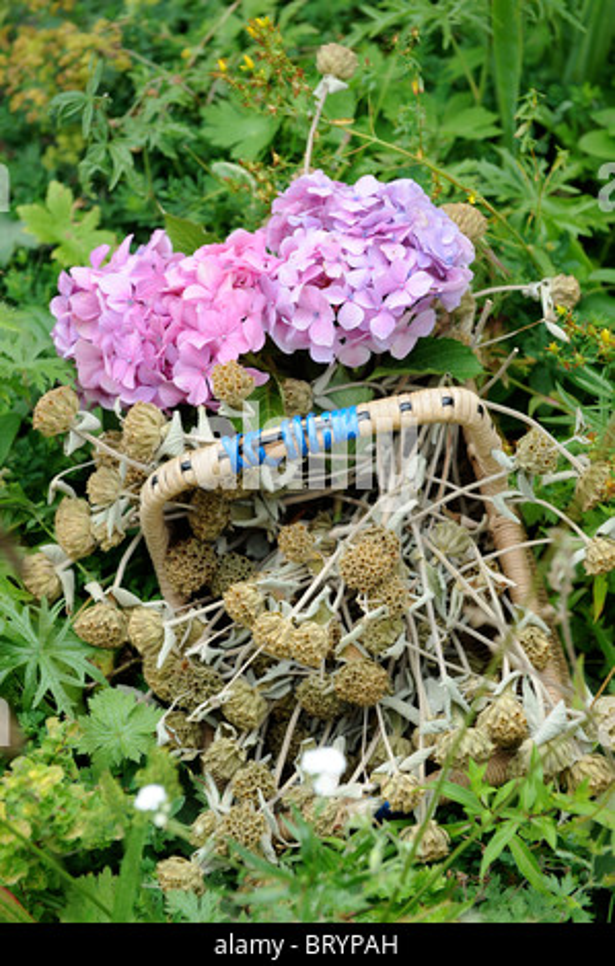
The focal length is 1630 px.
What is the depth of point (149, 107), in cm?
146.2
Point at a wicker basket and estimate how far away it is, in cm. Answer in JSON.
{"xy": [346, 428], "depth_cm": 110.8}
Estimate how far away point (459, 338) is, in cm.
122.7
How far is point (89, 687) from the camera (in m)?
1.218
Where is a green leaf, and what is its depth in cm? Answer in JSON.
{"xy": [435, 360], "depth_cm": 119.7}
